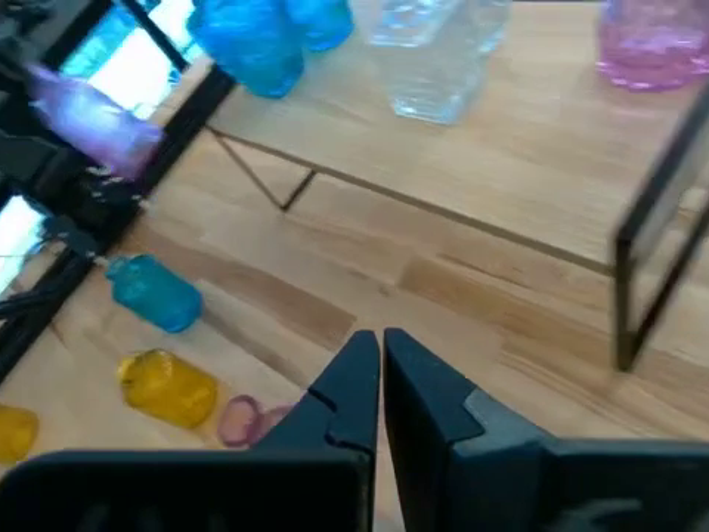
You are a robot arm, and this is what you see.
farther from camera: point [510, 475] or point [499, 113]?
point [499, 113]
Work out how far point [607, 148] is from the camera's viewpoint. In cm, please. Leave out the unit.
28.9
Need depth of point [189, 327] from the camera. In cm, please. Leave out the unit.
56.2
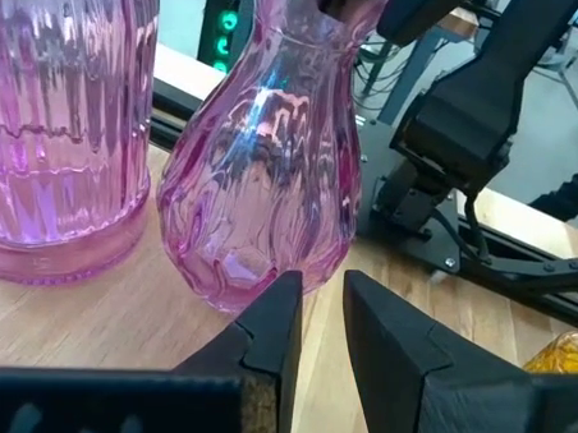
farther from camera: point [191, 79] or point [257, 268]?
point [191, 79]
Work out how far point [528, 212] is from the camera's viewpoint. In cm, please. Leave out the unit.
53.1
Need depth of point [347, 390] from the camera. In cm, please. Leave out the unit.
29.8
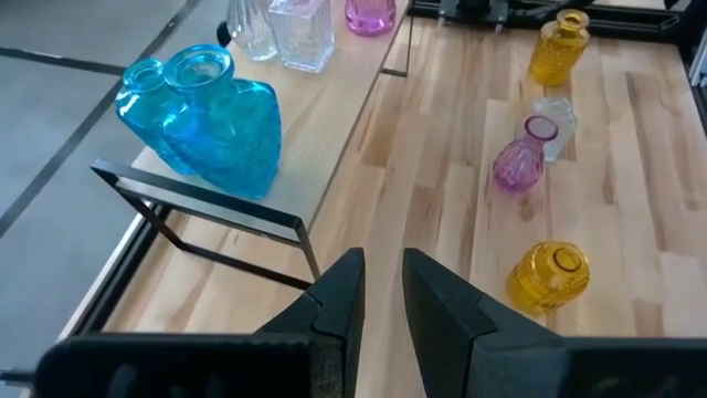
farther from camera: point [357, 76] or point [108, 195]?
point [108, 195]
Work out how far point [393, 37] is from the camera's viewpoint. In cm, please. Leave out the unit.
44.6
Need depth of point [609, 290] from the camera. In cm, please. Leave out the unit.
41.3
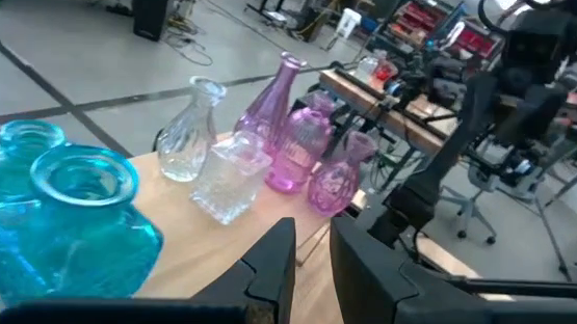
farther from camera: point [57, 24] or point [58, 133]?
point [57, 24]
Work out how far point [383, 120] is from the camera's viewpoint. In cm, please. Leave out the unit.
162.4
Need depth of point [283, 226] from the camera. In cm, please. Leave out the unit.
9.5
